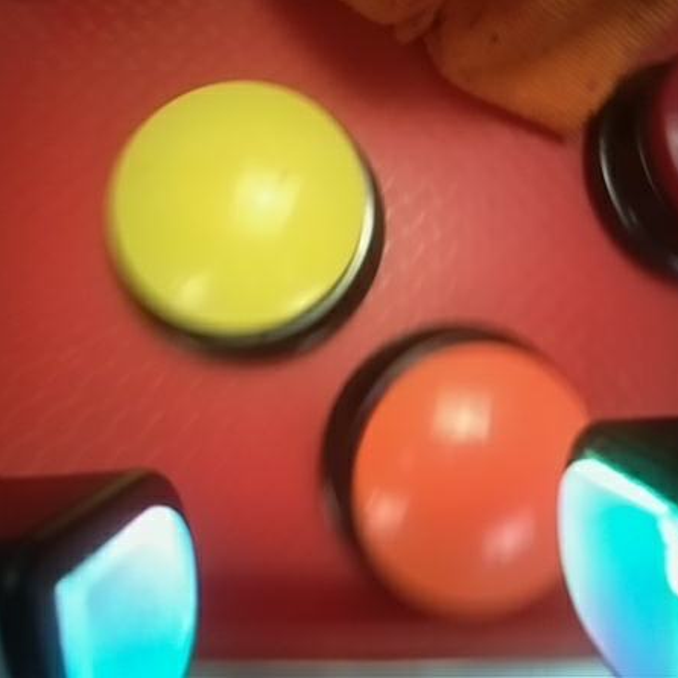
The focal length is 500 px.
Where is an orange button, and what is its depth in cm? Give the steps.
Position in the image: (458, 481)
Edge pixels: (440, 612), (488, 343)
Span in pixels = sqrt((488 - 440)^2 + (612 - 343)^2) = 273 px
Actual span ≈ 7.4 cm
Depth = focal length * actual span / span in pixels = 500 * 7.4 / 273 = 13.6 cm
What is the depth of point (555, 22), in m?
0.14
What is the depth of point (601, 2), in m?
0.14
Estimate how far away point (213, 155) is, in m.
0.13
